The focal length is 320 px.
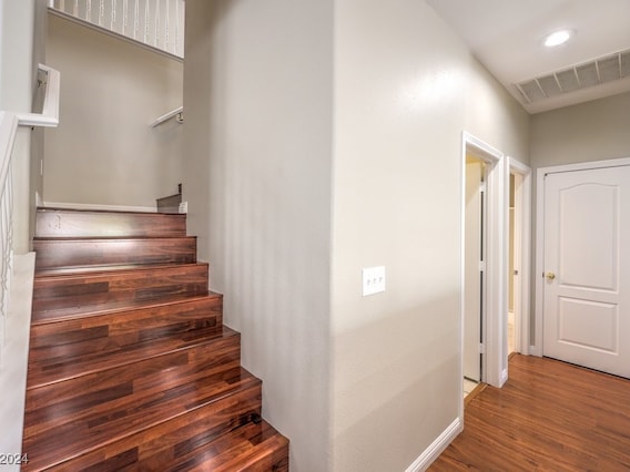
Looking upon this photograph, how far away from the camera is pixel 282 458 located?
5.15ft

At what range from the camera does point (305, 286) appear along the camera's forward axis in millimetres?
1480

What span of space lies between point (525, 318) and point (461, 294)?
1881 mm

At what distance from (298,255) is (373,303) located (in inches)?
17.0

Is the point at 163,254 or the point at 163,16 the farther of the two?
the point at 163,16

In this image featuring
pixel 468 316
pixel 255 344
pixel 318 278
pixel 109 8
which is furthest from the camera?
pixel 109 8

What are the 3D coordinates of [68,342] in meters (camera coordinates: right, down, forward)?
(-1.22, 0.53, 1.60)

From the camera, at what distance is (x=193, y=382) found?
1725mm

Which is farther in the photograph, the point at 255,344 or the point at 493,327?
the point at 493,327

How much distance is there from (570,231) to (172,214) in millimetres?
3895

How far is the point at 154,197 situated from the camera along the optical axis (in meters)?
4.09

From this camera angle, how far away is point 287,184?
5.21 feet

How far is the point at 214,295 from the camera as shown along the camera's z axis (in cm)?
215

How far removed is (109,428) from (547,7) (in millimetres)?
3194

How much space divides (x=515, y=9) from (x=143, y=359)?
9.45 ft

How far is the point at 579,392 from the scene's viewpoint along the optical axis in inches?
107

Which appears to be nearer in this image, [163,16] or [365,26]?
[365,26]

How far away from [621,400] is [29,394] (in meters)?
3.98

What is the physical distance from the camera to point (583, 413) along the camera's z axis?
2.41m

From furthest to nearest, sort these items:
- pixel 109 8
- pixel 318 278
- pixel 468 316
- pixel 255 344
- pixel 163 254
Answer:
pixel 109 8
pixel 468 316
pixel 163 254
pixel 255 344
pixel 318 278

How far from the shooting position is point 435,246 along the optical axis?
6.51 ft

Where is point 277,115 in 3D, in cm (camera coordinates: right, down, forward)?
(-19, -62, 166)

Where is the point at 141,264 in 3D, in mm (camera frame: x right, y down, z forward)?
(-1221, 200, 2273)
